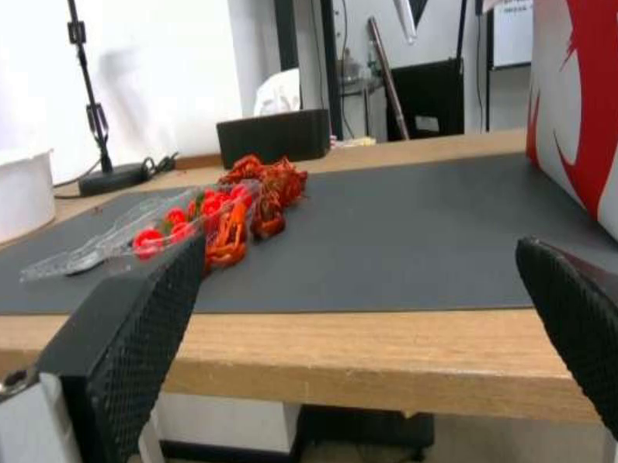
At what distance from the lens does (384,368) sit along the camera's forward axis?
211mm

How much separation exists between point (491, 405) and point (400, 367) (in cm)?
4.9

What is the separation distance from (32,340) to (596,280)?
14.29 inches

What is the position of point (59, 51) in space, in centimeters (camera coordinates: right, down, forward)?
(-66.8, -36.3, 103.5)

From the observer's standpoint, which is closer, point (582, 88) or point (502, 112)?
point (582, 88)

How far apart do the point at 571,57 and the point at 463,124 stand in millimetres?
2405

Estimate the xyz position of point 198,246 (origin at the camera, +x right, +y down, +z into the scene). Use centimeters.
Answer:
(-3.3, 0.3, 11.6)

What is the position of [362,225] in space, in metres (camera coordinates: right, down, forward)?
(0.059, -0.005, 0.411)

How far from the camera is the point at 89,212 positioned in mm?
697

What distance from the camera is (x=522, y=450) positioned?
3.616ft

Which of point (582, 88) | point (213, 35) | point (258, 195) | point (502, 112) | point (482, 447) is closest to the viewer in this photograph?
point (582, 88)

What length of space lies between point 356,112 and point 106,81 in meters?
1.20

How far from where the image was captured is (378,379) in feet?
0.69

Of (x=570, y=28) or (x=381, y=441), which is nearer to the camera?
(x=570, y=28)

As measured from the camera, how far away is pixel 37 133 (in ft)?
3.67

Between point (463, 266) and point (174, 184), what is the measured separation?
2.134 ft

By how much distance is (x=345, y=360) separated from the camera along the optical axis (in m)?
0.22

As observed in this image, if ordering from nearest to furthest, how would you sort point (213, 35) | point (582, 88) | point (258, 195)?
point (582, 88), point (258, 195), point (213, 35)

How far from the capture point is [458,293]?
263 mm

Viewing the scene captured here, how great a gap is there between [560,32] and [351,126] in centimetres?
157.7

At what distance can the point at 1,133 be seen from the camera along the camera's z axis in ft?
3.79

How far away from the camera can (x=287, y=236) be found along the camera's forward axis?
0.42m
